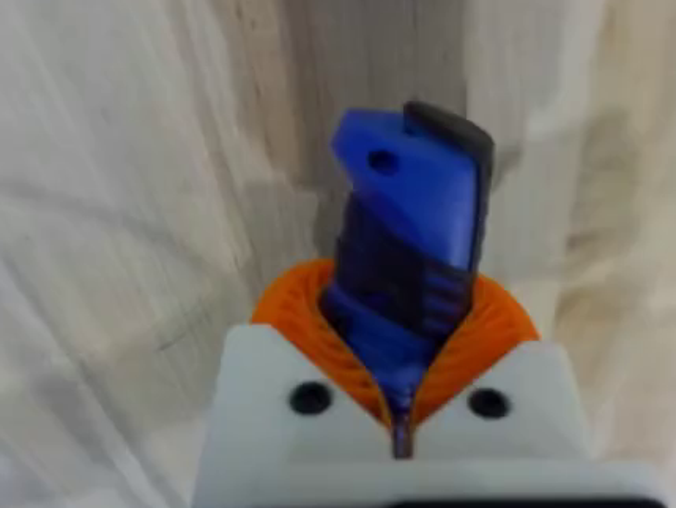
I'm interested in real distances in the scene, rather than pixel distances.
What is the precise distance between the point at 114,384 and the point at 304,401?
0.182 meters

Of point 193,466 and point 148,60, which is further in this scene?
point 193,466

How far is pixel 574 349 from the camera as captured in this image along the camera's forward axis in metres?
0.287

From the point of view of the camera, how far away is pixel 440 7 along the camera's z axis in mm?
181

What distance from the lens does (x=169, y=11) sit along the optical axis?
0.590ft

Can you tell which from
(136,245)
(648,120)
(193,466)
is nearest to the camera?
(648,120)

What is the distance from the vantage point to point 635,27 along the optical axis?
186 millimetres

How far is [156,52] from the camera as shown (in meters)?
0.187

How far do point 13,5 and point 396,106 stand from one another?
0.394 feet

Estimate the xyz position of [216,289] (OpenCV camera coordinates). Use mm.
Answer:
(-51, 15, 250)

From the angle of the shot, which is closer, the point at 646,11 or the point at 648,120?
the point at 646,11

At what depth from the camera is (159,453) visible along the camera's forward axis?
1.068 ft

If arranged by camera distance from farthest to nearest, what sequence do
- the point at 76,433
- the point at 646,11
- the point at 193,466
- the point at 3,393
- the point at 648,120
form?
the point at 193,466
the point at 76,433
the point at 3,393
the point at 648,120
the point at 646,11

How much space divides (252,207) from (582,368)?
7.63 inches

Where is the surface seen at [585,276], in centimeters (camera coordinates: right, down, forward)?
(11.3, 1.0, 25.5)

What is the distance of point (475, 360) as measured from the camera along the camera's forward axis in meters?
0.149

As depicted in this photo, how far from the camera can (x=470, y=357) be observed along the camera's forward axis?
0.151m

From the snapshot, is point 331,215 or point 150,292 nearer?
point 331,215

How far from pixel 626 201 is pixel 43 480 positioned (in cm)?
33.8

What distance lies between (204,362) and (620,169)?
0.203m

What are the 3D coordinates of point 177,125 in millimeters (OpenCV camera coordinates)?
(-55, -44, 203)

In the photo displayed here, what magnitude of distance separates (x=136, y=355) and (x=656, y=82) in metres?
0.245

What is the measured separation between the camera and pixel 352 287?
16.9cm
